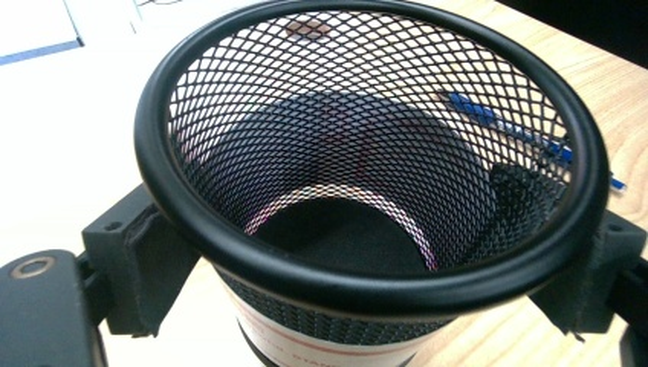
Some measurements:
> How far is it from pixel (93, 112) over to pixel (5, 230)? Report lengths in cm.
Roughly 11.0 cm
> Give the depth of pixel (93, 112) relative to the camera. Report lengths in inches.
Roughly 10.5 in
